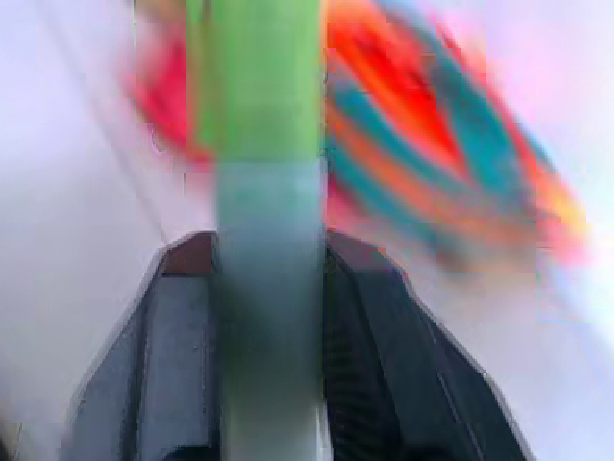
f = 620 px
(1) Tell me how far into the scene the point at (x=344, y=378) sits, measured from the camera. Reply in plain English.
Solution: Maybe 0.077 meters.
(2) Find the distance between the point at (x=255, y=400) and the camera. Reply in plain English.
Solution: That's 0.090 meters.
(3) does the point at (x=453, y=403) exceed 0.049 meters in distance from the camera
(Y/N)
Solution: Y
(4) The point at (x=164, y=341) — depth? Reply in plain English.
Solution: It's roughly 0.067 meters from the lens.
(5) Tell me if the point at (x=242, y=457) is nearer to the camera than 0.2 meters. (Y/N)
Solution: Y
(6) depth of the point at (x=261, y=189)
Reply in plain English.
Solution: Maybe 0.086 meters.
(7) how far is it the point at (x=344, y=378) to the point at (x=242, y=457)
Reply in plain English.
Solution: Straight line: 0.026 meters.
